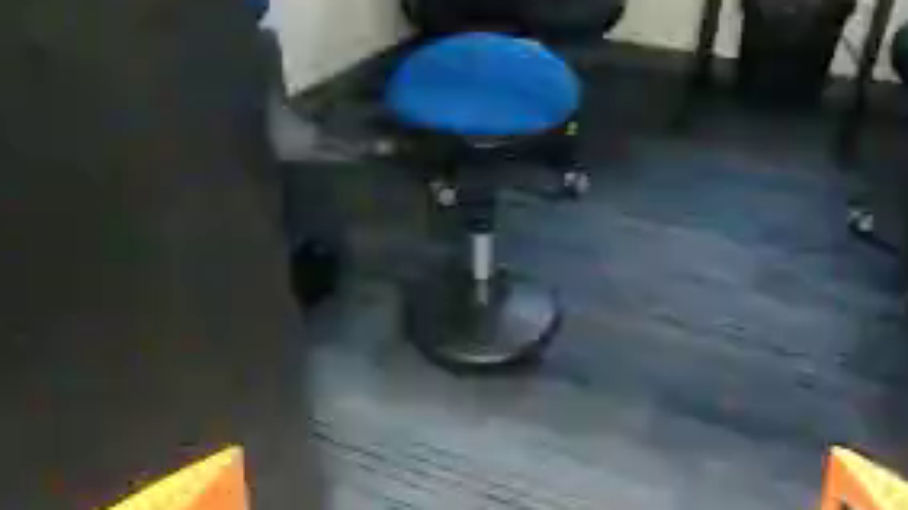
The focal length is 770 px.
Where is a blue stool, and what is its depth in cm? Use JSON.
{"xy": [476, 101], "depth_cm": 121.5}
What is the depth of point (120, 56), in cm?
46.8
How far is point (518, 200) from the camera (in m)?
2.084
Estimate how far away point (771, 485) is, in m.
1.280
